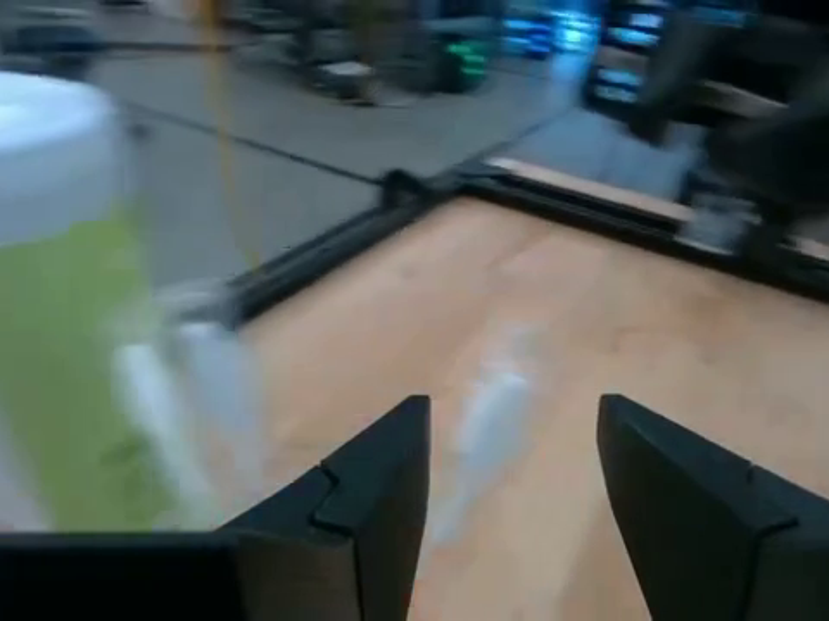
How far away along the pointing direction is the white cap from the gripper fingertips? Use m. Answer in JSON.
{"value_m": 0.08}

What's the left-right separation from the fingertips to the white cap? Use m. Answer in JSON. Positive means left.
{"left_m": 0.15}

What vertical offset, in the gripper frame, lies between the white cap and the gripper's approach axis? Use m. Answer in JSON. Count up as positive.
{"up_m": 0.04}

